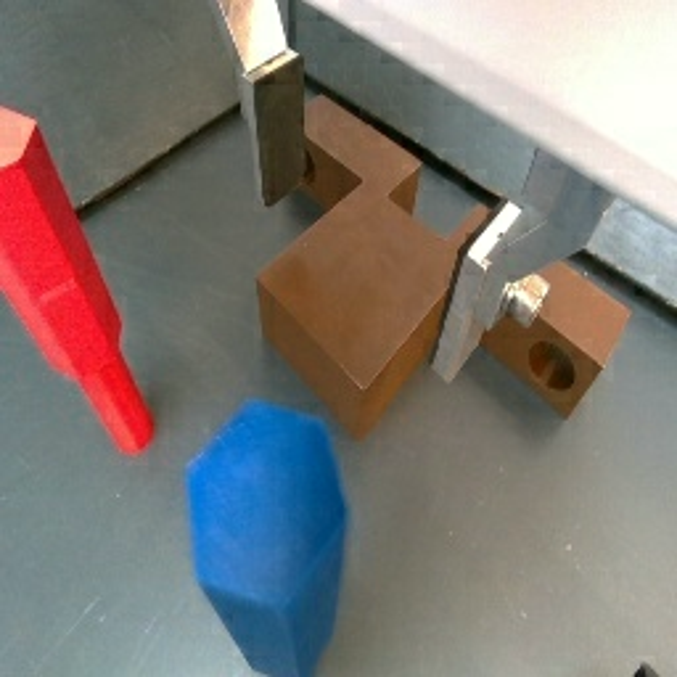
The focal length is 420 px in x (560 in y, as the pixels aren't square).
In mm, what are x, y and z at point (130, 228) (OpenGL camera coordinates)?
(-110, 47, -227)

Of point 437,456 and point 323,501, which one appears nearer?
point 323,501

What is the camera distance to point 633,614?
0.142 metres

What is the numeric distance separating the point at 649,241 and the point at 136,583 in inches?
10.05

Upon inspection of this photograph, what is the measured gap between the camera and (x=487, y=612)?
141mm

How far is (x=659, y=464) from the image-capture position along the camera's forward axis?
0.556ft

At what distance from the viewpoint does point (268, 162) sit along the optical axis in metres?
0.163

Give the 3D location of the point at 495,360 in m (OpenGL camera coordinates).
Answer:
(0.077, -0.007, -0.192)

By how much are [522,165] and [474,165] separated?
0.026 m

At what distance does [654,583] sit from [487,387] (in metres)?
0.077

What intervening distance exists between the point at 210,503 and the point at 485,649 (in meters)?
0.122

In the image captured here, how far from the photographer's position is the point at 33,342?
189 mm

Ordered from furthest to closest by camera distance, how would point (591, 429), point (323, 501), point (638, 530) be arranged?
1. point (591, 429)
2. point (638, 530)
3. point (323, 501)

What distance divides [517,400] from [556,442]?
2.0cm

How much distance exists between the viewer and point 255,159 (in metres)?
0.162

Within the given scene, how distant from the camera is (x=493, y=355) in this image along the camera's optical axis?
0.193 meters

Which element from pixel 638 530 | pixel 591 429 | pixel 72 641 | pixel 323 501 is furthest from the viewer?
pixel 591 429

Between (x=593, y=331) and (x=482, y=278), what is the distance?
0.084 metres

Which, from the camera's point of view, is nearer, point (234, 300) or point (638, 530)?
point (638, 530)

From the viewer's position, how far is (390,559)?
14.9cm

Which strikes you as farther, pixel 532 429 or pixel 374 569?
pixel 532 429

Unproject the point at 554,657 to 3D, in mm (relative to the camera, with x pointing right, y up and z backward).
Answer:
(74, -78, -135)

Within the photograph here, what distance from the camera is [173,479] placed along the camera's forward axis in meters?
0.160
